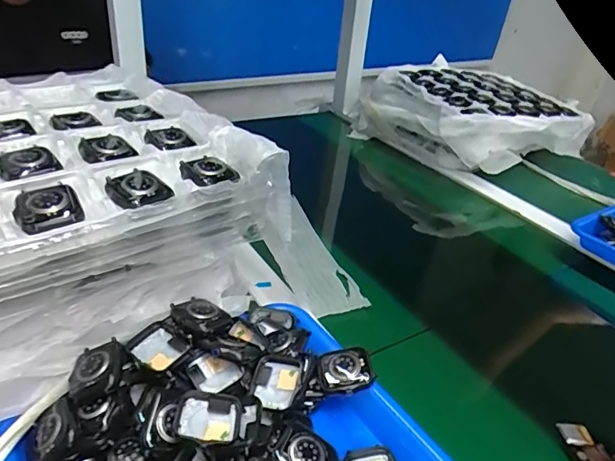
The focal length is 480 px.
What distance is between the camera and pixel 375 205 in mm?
1106

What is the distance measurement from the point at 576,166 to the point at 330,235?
21.00 inches

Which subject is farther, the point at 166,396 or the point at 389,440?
the point at 389,440

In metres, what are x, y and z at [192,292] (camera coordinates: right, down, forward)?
(-0.098, 0.053, 0.412)

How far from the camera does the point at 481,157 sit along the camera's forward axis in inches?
29.50

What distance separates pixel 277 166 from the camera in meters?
0.382

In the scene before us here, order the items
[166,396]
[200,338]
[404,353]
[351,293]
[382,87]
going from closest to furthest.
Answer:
[166,396]
[200,338]
[351,293]
[382,87]
[404,353]

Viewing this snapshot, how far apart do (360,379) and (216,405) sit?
0.109 meters

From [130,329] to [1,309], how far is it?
9.8 cm

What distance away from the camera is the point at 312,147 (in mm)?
1080

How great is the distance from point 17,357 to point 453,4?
1662mm

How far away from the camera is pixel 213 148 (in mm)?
408

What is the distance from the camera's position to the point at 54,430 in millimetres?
317

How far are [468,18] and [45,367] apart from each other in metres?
1.757

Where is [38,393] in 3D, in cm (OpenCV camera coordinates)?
(-18.9, 11.4, 33.9)

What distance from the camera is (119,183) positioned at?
1.146ft

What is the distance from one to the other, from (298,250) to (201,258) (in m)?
0.188

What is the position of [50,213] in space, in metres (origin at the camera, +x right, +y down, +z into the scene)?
(-0.165, -0.011, 0.310)

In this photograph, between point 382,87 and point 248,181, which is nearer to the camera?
point 248,181

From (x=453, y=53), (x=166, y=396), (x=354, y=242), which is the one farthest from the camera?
(x=453, y=53)

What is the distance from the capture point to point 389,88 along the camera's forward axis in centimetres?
87.6

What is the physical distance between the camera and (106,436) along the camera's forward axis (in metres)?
0.321

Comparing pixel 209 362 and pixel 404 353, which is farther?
pixel 404 353
